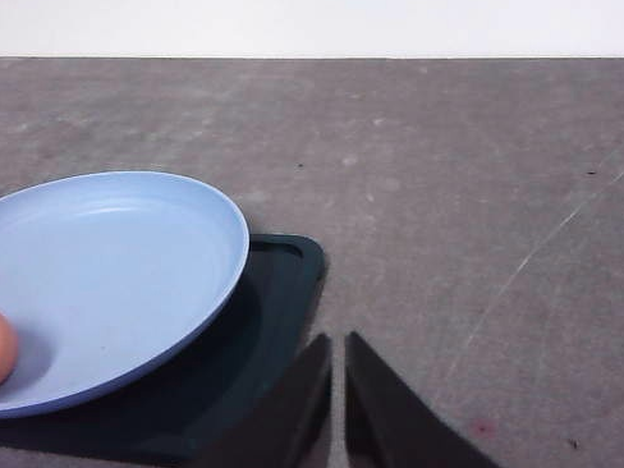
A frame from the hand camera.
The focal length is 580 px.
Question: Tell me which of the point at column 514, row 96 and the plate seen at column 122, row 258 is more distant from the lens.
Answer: My answer is the point at column 514, row 96.

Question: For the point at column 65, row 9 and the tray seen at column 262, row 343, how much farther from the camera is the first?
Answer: Just about 42.8 centimeters.

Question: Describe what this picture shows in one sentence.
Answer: A light blue plate with a partly visible orange-brown object on it rests on a black tray on a grey surface, with dark gripper fingers at the bottom edge.

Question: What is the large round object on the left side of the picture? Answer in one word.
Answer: Plate

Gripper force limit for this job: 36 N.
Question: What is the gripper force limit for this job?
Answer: 36 N

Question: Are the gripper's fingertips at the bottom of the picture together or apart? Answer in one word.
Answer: Apart

